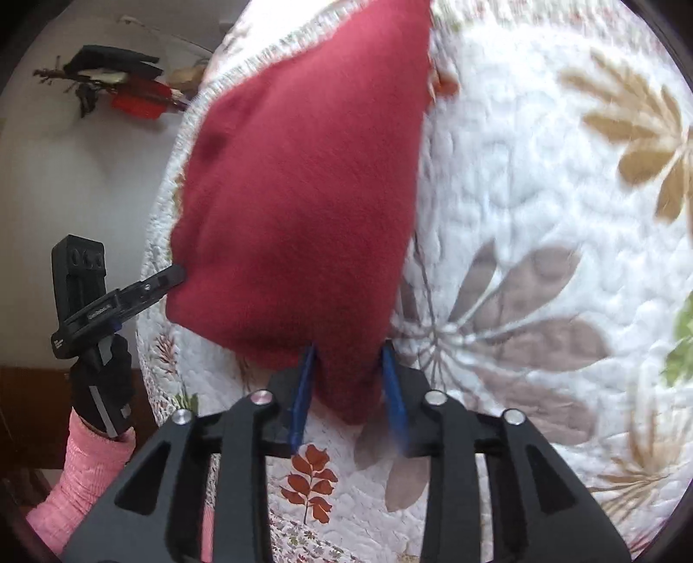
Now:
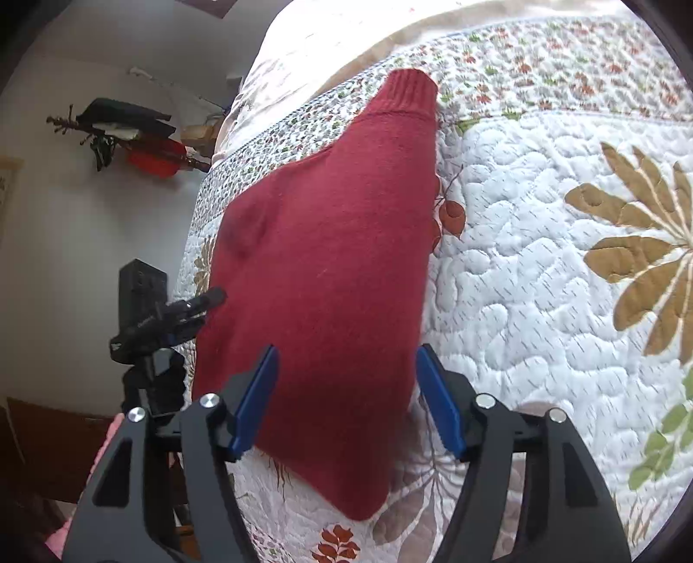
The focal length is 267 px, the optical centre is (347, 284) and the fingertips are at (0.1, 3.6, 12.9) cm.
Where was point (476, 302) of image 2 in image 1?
[474, 147]
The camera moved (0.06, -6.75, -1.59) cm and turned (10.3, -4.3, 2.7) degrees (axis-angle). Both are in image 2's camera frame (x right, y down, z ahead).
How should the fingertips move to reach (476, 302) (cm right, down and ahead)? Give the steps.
Match in image 1: (474, 147)
Lens distortion: too large to triangulate
Depth by eye: about 14.5 cm
Right of the camera: about 7.6 cm
Down from the camera: about 1.0 cm
Offset = (right, down, depth) - fingertips = (7.6, 1.0, 14.5) - (0.1, 3.6, 12.9) = (7.5, -2.6, 1.6) cm
Between the fingers? no
